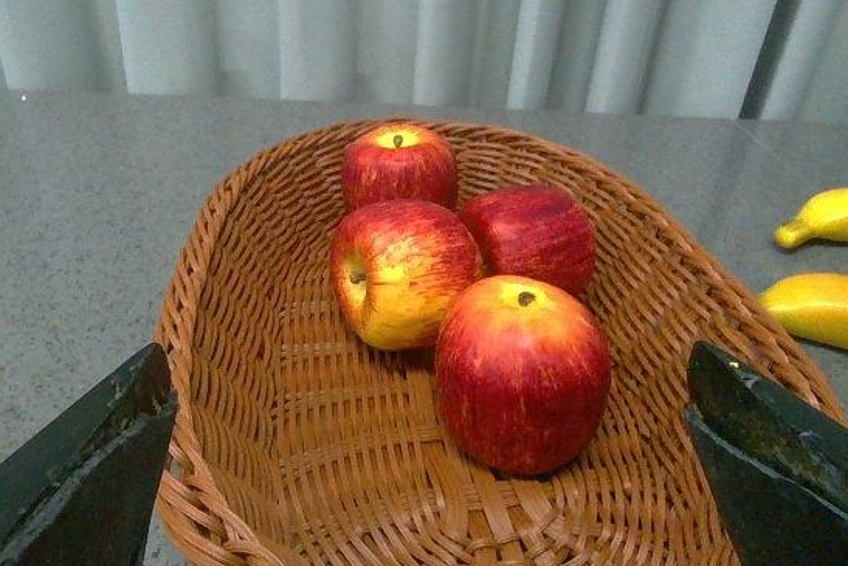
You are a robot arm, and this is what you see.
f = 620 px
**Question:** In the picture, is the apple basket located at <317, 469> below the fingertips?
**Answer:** Yes.

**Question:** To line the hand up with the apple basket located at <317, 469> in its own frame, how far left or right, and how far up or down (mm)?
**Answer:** 27 mm to the left, then 136 mm down.

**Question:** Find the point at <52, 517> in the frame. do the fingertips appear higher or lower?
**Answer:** Higher.

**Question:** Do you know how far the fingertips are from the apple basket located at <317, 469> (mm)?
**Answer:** 162 mm.

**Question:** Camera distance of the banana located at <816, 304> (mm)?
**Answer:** 328 mm.

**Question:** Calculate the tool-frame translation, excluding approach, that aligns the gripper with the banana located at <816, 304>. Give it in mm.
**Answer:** 234 mm to the right, then 133 mm down.

